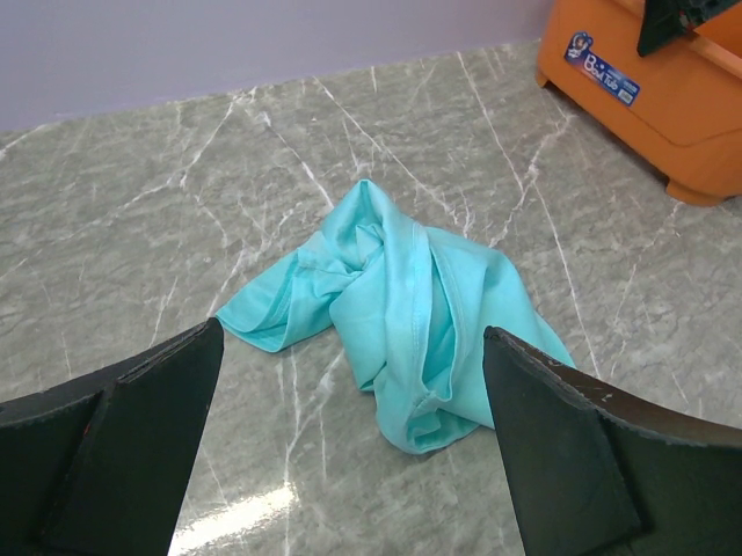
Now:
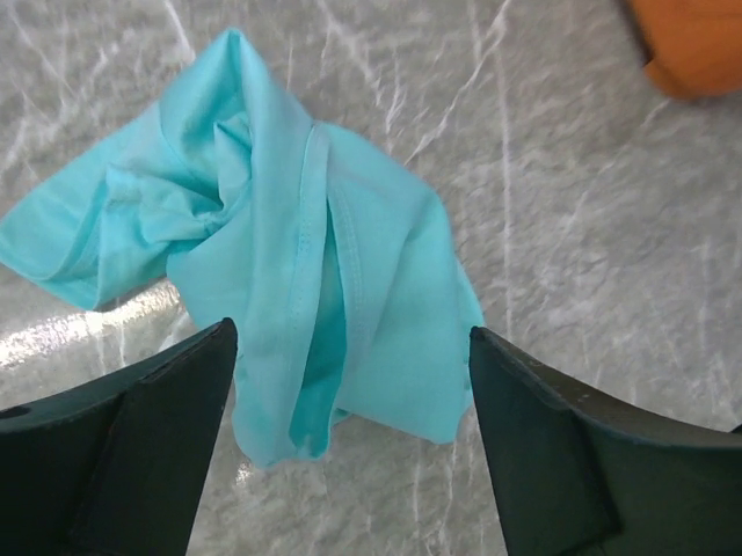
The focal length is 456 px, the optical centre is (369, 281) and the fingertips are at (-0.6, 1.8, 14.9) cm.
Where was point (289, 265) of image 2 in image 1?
[410, 281]
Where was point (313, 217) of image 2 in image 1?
[422, 256]
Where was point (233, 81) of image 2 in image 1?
[363, 208]
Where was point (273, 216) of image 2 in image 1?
[397, 254]
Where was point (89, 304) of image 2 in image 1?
[275, 349]
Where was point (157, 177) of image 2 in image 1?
[325, 253]
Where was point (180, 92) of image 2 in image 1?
[334, 215]
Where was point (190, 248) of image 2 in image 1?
[346, 289]
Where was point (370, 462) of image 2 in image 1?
[493, 478]
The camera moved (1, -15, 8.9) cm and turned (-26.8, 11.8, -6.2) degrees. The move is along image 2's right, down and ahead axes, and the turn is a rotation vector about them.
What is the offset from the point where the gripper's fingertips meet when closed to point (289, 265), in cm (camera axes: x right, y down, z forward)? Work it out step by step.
In image 1: (410, 281)
Lens distortion: small
With the camera's turn undone = (410, 281) rotated by (26.8, -11.8, 6.2) degrees = (326, 50)
Disparity in y = 50 - 265 = -215 px
Pixels from centre = 50 - 281 = -231 px
Depth = (focal length × move down - pixels from centre × move ahead) / disparity = (456 × (-15) - (-231) × 8.9) / (-215) = (-6840 - (-2055.9)) / (-215) = -4784.1 / (-215) = 22.3 cm
Right of the camera = (x - centre x) × depth / focal length = (289 - 369) × 22.3 / 456 = -3.9 cm
Down from the camera = (y - centre y) × depth / focal length = (265 - 281) × 22.3 / 456 = -0.8 cm
Offset = (right, down, depth) - fingertips = (-3.9, -0.8, 22.3) - (-0.6, 1.8, 14.9) = (-3.3, -2.6, 7.4) cm
Between the fingers? no
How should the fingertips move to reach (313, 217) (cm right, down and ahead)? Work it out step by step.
In image 1: (422, 256)
Lens distortion: small
With the camera's turn undone = (422, 256) rotated by (26.8, -11.8, 6.2) degrees = (343, 20)
Disparity in y = 20 - 217 = -197 px
Pixels from centre = 20 - 281 = -261 px
Depth = (focal length × move down - pixels from centre × move ahead) / disparity = (456 × (-15) - (-261) × 8.9) / (-197) = (-6840 - (-2322.9)) / (-197) = -4517.1 / (-197) = 22.9 cm
Right of the camera = (x - centre x) × depth / focal length = (313 - 369) × 22.9 / 456 = -2.8 cm
Down from the camera = (y - centre y) × depth / focal length = (217 - 281) × 22.9 / 456 = -3.2 cm
Offset = (right, down, depth) - fingertips = (-2.8, -3.2, 22.9) - (-0.6, 1.8, 14.9) = (-2.2, -5.0, 8.0) cm
Between the fingers? no
